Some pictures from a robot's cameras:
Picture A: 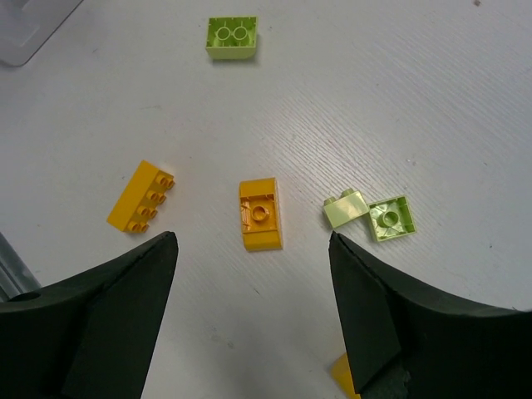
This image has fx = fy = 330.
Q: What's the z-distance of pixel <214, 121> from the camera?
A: Approximately 0.315 m.
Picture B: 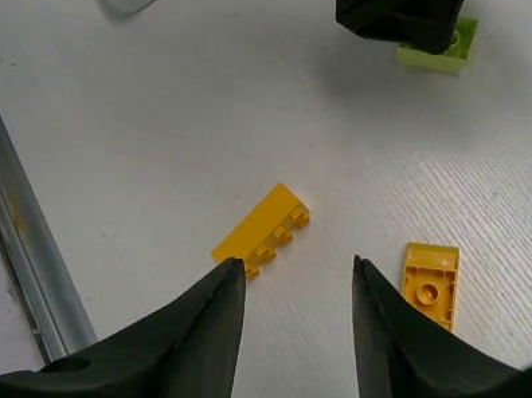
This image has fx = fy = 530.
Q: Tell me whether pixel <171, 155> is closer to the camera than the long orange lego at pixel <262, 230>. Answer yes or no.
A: No.
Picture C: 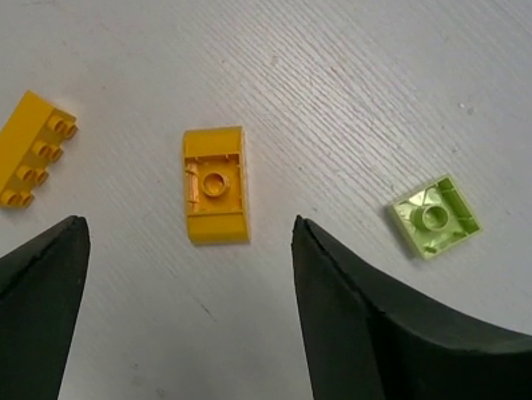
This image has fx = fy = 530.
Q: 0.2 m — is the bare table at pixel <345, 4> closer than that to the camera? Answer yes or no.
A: No.
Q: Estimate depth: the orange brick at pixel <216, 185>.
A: Approximately 0.277 m.
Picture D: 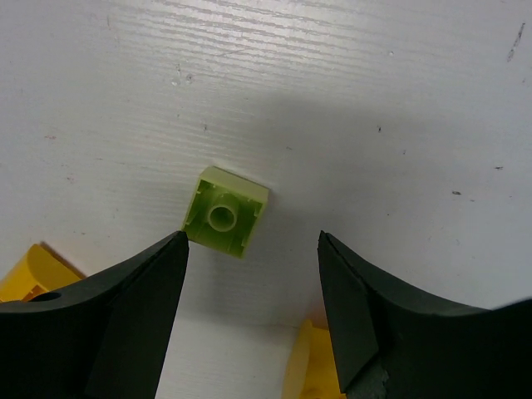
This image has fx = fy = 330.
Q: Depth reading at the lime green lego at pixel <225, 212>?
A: Approximately 0.150 m.
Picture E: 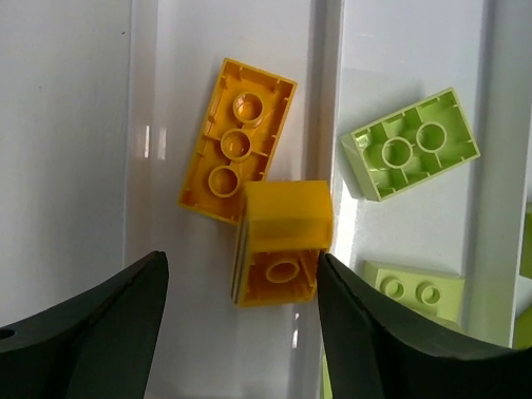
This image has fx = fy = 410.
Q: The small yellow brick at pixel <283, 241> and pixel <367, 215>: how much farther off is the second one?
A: Approximately 0.049 m.
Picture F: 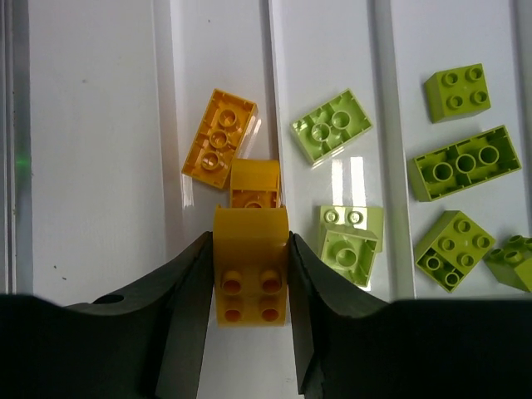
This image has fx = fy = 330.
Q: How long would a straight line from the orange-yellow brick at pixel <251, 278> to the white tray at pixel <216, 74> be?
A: Approximately 0.176 m.
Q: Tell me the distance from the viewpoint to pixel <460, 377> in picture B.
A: Approximately 0.068 m.
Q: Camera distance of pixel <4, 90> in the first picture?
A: Approximately 0.356 m.
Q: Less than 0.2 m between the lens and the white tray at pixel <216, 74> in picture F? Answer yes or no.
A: No.
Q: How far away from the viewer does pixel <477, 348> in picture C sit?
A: Approximately 0.065 m.
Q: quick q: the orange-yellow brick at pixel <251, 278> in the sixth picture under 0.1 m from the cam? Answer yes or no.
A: No.
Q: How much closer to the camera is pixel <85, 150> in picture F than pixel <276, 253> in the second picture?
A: 0.096 m.
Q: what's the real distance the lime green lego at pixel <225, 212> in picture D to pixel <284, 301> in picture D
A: Approximately 0.070 m.
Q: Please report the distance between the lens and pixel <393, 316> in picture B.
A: Approximately 0.097 m.
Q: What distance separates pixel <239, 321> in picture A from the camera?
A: Approximately 0.289 m.
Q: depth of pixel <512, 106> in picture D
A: Approximately 0.147 m.
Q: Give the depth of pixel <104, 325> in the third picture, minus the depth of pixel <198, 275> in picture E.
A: 0.099 m.
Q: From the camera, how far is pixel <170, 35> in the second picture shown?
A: Approximately 0.423 m.
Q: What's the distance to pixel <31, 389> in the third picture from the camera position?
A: Approximately 0.103 m.
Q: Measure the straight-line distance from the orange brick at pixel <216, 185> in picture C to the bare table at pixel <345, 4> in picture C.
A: Approximately 0.125 m.
